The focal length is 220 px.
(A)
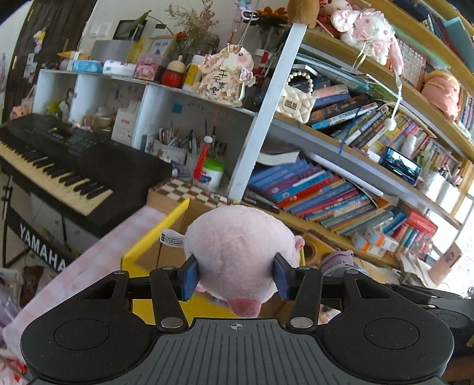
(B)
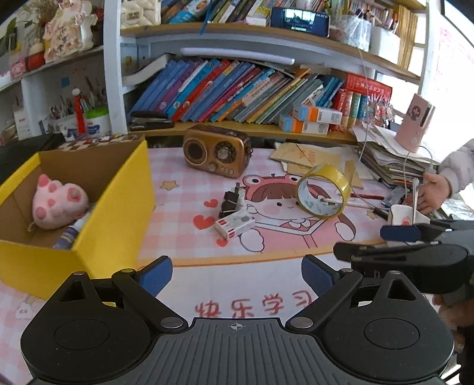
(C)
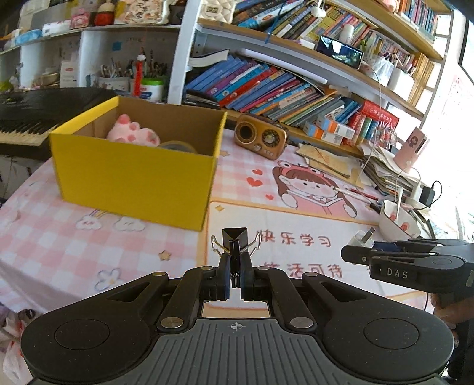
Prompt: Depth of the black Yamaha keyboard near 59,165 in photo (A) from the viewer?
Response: 50.5 centimetres

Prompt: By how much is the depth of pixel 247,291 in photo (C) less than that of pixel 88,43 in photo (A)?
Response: 68.9 centimetres

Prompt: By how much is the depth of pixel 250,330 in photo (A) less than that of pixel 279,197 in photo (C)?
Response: 38.2 centimetres

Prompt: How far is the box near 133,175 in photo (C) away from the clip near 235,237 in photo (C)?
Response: 18.4 centimetres

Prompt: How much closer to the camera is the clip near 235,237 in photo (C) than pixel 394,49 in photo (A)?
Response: 28.9 centimetres

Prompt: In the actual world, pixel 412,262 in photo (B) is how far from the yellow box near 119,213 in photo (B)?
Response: 26.8 centimetres

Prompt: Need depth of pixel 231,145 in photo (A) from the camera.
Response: 87.2 centimetres

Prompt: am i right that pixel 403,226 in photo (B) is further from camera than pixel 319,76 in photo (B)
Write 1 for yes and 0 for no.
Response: 0

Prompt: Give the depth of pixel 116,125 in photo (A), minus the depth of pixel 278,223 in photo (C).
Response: 37.7 centimetres

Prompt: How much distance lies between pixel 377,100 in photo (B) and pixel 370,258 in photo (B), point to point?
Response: 68.1 centimetres

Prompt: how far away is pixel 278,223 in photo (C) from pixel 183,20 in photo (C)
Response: 60.8 centimetres

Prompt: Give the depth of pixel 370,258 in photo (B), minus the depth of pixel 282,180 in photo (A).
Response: -58.4 centimetres

